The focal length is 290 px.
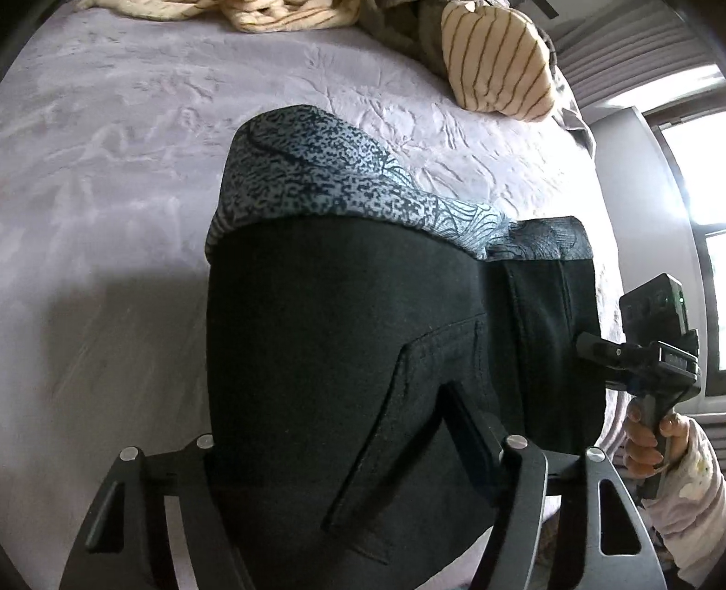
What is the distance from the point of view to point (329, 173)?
9.2 cm

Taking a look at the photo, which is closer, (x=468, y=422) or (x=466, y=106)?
(x=468, y=422)

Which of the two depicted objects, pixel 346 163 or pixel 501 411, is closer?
pixel 346 163

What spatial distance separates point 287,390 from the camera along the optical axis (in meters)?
0.075

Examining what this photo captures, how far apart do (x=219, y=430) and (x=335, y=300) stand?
0.181 feet

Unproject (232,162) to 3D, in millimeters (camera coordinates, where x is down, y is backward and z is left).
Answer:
(-50, -91, 49)

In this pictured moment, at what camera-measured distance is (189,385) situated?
121 mm

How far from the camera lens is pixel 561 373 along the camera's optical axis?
0.157 meters

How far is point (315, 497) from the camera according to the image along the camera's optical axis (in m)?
0.065

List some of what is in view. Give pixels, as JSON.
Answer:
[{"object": "bed", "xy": [104, 215]}]

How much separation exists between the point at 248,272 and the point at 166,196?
113 mm

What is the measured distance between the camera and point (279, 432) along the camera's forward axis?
7.0 centimetres

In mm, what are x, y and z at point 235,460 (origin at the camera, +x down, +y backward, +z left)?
(47, -66, 37)

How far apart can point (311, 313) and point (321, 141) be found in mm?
62

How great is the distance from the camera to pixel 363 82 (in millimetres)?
218

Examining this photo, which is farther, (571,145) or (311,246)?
(571,145)

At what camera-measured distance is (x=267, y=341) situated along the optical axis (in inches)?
3.06

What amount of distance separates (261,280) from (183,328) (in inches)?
3.13
